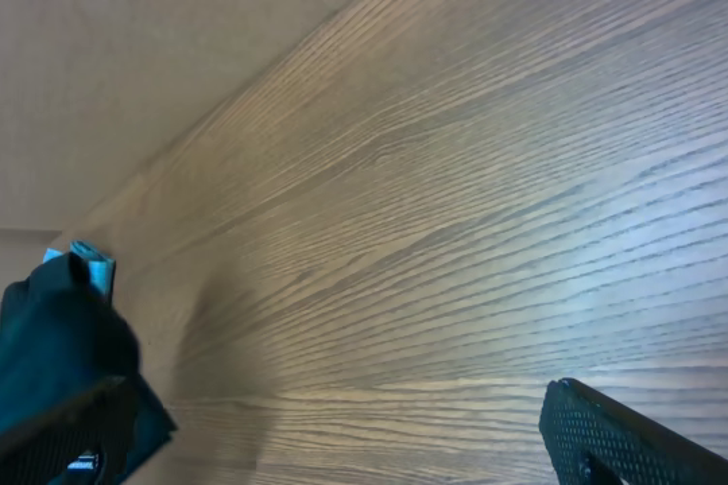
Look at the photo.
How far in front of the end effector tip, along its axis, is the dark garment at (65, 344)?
8.2 inches.
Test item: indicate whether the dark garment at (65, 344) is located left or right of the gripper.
Hmm, left.
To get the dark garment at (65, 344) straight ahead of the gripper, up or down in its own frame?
Move the gripper down.
